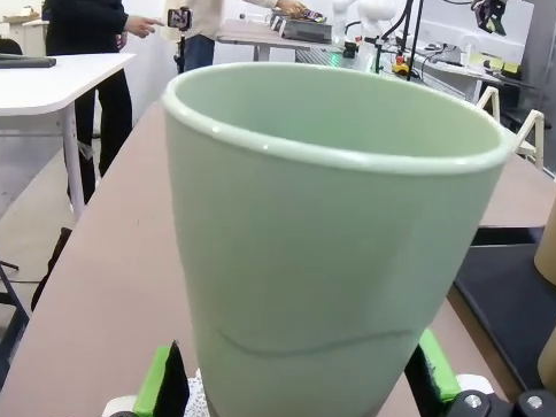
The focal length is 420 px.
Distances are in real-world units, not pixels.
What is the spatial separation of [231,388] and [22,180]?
260.4 centimetres

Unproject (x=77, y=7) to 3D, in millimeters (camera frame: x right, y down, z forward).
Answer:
(-660, -646, 1135)

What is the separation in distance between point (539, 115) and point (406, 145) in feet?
4.962

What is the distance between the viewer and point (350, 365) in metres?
0.091

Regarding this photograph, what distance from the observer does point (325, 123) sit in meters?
0.137

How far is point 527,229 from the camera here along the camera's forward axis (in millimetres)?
356

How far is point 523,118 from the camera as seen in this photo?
2.616m

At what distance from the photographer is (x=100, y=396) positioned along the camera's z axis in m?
0.186

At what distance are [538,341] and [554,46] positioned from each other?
391.8cm

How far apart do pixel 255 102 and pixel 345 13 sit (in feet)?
8.430

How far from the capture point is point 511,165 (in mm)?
547

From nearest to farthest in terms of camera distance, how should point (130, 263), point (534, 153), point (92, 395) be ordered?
1. point (92, 395)
2. point (130, 263)
3. point (534, 153)

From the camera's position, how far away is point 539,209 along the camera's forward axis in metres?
0.425

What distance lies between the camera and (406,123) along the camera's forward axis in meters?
0.126

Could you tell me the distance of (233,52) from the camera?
8.224 feet

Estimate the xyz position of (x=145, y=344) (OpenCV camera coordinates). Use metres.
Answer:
(-0.077, 0.077, 0.222)

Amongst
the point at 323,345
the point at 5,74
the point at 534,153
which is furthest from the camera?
the point at 534,153

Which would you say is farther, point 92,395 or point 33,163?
point 33,163

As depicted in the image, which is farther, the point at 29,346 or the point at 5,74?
the point at 5,74

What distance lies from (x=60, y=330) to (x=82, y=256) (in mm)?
74

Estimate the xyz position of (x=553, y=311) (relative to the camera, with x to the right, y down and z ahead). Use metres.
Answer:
(0.209, 0.080, 0.263)

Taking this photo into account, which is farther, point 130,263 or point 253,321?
point 130,263

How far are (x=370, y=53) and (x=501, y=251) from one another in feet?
6.335
